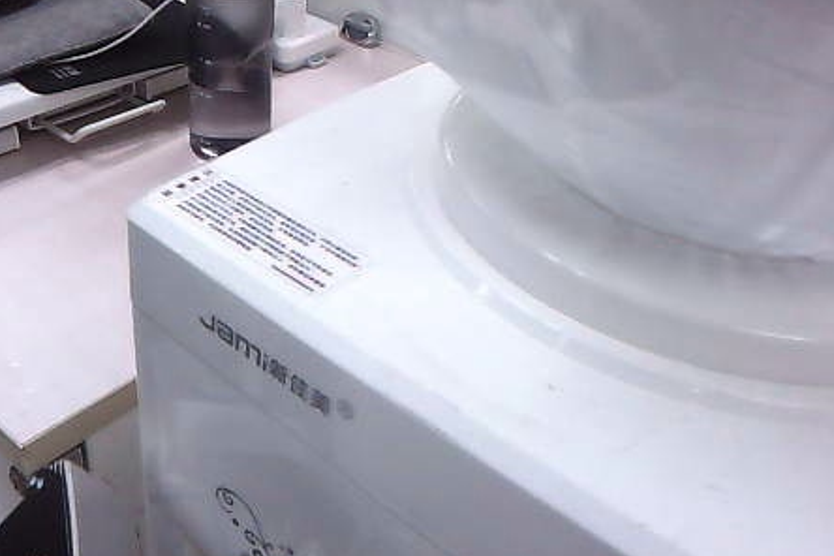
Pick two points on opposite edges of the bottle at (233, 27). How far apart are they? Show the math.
True span ≈ 6.5 cm
Edges: (190, 29), (272, 26)
Apparent span = sqrt((272 - 190)^2 + (29 - 26)^2) = 82 px
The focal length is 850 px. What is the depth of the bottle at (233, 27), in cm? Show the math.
Depth = focal length * true span / apparent span = 850 * 6.5 / 82 = 67.4 cm
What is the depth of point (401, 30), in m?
0.264
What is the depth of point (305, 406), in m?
0.268
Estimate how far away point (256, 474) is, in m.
0.304
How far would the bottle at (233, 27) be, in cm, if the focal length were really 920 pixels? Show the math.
Depth = focal length * true span / apparent span = 920 * 6.5 / 82 = 72.9 cm
